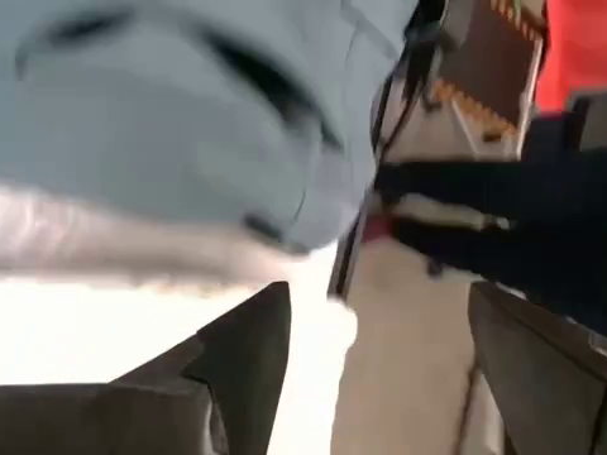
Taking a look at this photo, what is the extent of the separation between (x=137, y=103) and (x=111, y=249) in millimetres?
71

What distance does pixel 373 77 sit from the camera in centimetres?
26.0

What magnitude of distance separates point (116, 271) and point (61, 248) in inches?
1.01

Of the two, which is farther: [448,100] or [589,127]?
[448,100]

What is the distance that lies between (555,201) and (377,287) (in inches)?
28.54

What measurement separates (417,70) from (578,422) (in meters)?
0.265

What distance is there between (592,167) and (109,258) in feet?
2.576

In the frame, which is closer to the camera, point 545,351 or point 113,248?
point 545,351

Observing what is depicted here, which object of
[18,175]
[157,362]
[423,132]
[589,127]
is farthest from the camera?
[423,132]

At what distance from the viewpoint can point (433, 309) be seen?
5.074 ft

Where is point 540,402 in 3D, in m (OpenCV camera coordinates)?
(0.043, 0.032, 0.070)

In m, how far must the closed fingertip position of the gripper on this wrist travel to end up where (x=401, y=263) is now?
1.357

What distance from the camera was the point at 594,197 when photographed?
2.160ft

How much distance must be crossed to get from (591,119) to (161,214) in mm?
987

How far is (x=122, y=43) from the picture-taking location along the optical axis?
0.187 meters

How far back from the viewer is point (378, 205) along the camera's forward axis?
1334 mm

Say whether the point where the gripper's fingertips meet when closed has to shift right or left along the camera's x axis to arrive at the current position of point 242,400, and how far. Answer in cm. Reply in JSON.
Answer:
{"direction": "left", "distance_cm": 3.1}

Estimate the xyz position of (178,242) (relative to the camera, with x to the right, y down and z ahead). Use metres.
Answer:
(-0.065, 0.008, 0.223)

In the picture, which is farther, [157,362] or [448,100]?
[448,100]

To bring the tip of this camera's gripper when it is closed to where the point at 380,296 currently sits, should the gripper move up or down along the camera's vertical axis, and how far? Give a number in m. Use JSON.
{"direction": "down", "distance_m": 0.215}

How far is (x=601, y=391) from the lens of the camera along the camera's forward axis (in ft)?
0.180

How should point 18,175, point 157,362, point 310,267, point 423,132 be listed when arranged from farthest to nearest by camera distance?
point 423,132 > point 310,267 > point 18,175 > point 157,362

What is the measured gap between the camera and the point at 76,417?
0.037 m

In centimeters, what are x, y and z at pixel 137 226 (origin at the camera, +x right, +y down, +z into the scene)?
(-8.2, 0.0, 21.2)

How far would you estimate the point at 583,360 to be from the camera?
60 mm

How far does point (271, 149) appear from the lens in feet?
0.717

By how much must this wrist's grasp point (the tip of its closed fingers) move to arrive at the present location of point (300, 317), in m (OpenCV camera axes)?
(-0.022, 0.033, 0.133)
